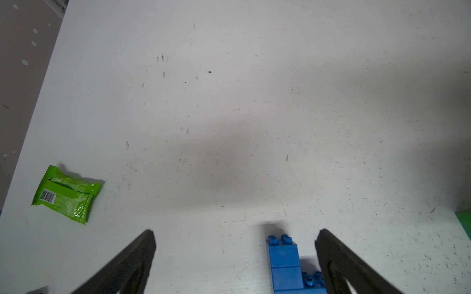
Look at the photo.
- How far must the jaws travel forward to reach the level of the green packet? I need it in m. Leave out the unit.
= 0.114
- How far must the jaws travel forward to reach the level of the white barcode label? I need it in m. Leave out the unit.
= 0.113
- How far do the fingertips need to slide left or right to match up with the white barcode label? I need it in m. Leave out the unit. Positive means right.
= -0.262
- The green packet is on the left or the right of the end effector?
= left
